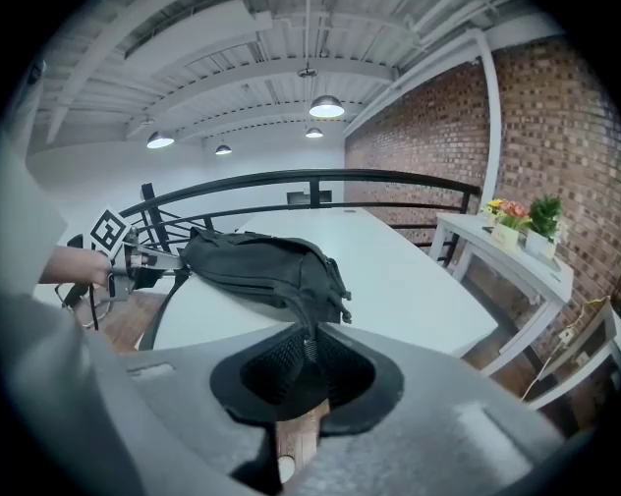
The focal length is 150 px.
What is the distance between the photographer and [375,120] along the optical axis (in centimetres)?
257.3

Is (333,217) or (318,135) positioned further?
(318,135)

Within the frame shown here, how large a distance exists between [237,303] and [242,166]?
6322 millimetres

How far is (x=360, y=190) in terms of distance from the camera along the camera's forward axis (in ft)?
13.752

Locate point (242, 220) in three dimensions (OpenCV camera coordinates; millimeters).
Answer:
(-2667, -1075, 5456)

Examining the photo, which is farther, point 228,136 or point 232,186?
point 228,136

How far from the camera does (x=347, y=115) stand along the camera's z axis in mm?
3953

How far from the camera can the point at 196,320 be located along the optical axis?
0.642 ft

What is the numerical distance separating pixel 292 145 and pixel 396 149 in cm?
411.3

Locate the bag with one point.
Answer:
[261, 267]

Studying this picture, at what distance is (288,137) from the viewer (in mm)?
4703

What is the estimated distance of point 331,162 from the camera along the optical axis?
543.5cm

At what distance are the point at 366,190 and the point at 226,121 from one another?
168.50 inches

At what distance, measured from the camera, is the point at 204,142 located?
425.5cm

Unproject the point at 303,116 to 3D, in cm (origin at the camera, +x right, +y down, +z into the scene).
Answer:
(-26.1, -440.8, 399.7)

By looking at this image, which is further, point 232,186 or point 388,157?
point 388,157

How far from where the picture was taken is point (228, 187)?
85.6cm

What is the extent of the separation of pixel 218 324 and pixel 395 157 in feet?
10.395
